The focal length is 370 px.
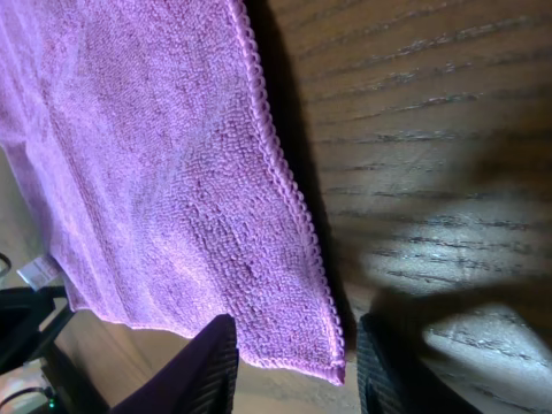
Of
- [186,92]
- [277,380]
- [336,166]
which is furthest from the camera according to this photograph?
[277,380]

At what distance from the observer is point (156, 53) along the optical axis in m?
0.120

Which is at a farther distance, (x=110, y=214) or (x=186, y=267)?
(x=110, y=214)

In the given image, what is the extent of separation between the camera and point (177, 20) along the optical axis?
0.350 feet

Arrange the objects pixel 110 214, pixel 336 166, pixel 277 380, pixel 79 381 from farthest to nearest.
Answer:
pixel 79 381
pixel 110 214
pixel 277 380
pixel 336 166

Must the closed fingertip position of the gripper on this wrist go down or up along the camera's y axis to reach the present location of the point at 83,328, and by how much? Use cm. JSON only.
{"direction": "down", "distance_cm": 8.4}

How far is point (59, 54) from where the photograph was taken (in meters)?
0.180

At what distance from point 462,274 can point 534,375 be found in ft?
0.072

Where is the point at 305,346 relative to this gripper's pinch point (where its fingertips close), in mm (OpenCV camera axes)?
(4, 6, 13)

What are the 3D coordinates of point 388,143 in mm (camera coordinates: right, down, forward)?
(23, -13, 74)

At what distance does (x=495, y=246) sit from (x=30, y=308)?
320 millimetres

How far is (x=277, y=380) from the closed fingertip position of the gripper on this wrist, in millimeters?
48

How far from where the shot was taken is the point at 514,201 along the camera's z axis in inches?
2.37

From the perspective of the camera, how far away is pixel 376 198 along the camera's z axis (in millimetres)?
80

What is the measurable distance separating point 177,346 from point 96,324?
0.167 m

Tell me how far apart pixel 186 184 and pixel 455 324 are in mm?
88

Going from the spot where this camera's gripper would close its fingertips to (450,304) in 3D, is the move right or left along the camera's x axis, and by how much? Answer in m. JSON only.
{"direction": "right", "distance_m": 0.031}

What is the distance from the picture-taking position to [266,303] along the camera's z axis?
0.114m

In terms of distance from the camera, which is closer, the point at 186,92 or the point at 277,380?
the point at 186,92

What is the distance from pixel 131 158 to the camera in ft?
0.511

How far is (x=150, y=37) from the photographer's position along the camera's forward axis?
11.9 cm

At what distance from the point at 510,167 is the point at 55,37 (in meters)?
0.199

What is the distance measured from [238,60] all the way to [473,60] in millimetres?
55

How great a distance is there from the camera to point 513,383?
0.229 feet

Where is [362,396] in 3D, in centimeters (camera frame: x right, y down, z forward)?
(2.2, 4.9, 9.5)

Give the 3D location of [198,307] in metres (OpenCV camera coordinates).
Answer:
(-0.030, 0.039, 0.146)
